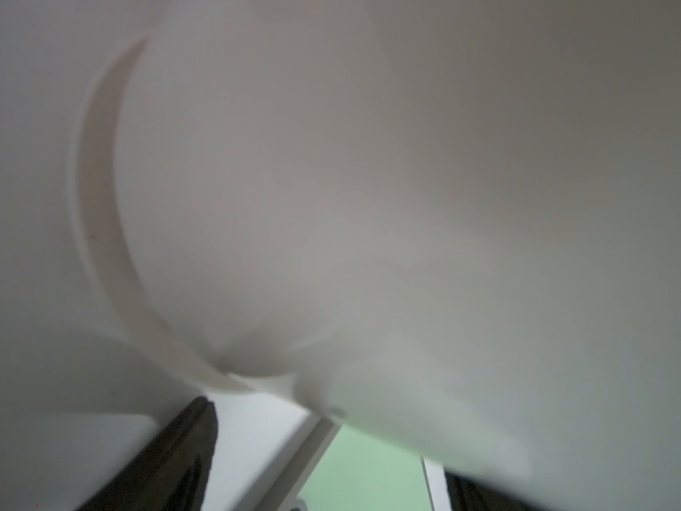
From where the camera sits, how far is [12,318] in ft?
0.200

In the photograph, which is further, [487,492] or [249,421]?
[249,421]

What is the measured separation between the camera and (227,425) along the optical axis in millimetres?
103

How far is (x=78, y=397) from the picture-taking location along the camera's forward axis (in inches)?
2.72

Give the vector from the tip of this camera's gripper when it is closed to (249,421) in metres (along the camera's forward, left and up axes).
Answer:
(0.015, 0.032, -0.012)

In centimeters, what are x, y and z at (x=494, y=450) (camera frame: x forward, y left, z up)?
(5.9, -3.1, -3.7)

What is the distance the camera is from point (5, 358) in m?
0.060

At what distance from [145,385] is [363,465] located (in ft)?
0.476

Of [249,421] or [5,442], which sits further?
[249,421]

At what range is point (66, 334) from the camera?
6.8 centimetres

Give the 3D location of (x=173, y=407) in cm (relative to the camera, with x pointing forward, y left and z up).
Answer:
(8.7, 5.2, -4.4)

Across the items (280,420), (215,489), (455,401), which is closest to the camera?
(455,401)

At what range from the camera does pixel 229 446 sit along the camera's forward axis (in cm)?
10.3

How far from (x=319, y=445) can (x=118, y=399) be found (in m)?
0.097

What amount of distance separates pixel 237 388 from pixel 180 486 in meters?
0.033

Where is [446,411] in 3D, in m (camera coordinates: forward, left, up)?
(0.058, -0.021, -0.029)

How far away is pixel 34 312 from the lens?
6.4cm

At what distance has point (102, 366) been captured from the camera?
0.241 ft

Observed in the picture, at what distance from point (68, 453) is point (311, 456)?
9.7cm

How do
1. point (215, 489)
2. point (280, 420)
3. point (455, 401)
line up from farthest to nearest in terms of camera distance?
point (280, 420) > point (215, 489) > point (455, 401)

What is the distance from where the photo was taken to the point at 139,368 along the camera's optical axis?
0.264ft

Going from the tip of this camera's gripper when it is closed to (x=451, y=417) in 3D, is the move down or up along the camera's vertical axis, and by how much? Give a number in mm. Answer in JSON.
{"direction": "up", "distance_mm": 19}

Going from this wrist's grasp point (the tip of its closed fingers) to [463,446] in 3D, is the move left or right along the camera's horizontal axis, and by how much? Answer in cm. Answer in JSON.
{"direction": "right", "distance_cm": 3.0}

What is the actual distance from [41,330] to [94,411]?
23mm

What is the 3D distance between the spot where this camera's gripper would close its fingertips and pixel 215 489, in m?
0.048

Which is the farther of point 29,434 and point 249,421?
point 249,421

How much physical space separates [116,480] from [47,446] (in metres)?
0.021
